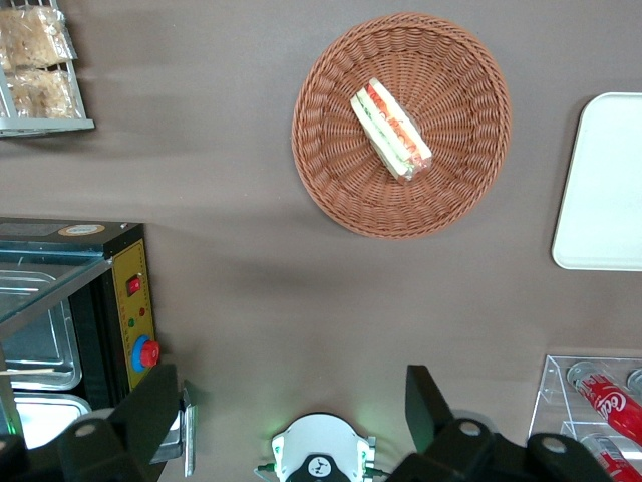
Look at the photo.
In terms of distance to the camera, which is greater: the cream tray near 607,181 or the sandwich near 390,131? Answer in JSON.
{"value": "cream tray"}

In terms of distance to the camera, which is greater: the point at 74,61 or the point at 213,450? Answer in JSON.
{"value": "point at 213,450"}

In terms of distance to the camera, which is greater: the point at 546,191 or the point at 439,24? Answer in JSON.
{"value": "point at 546,191"}

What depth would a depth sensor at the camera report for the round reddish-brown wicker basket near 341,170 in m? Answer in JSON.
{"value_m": 0.585}

